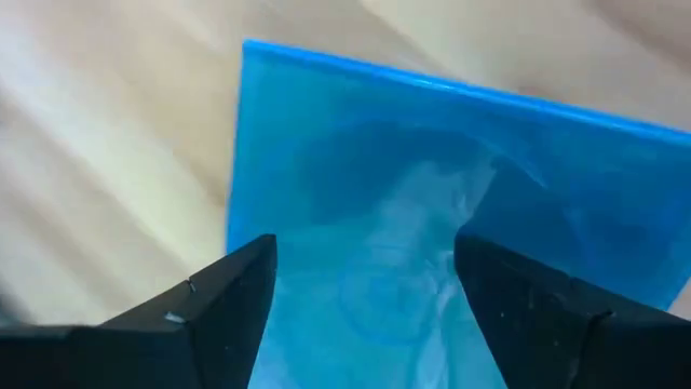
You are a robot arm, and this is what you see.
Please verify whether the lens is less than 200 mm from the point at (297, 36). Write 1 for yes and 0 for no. 1
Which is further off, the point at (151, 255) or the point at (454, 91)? point at (151, 255)
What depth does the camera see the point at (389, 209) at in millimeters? 102
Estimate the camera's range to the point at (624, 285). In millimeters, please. 88
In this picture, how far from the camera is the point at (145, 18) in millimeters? 113
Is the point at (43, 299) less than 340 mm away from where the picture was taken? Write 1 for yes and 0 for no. 1
